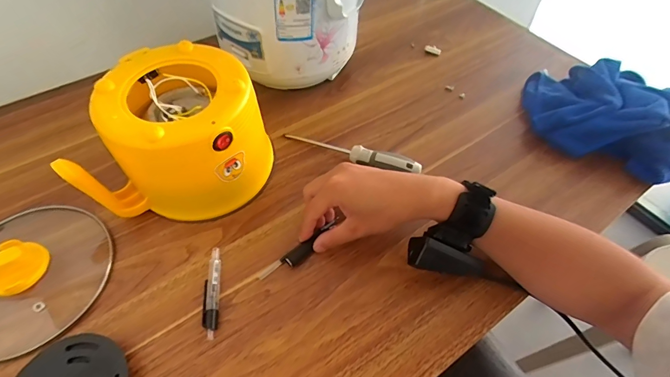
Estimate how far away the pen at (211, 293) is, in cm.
35.8
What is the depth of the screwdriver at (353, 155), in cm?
45.5
